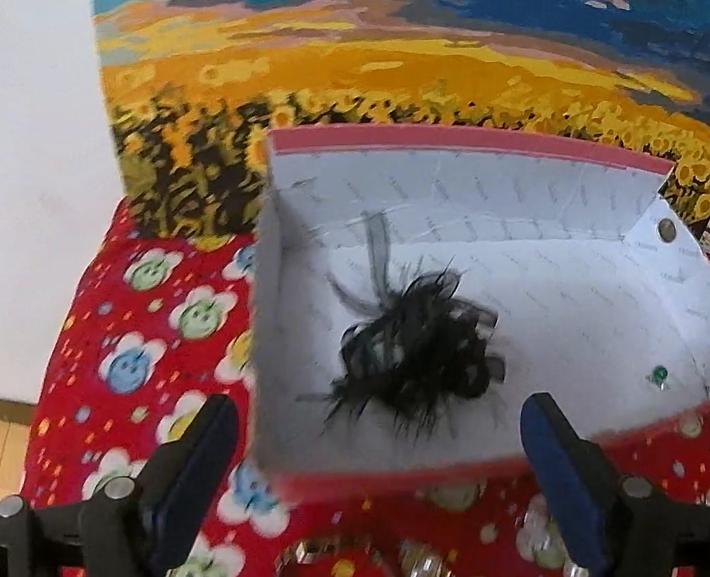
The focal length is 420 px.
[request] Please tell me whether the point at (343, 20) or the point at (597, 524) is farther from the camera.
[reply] The point at (343, 20).
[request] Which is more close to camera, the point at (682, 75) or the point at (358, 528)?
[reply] The point at (358, 528).
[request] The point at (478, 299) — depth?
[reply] 24.9cm.
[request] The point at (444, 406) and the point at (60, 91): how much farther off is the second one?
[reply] 4.3cm.
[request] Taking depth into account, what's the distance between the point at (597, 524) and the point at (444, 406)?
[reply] 14.2cm.
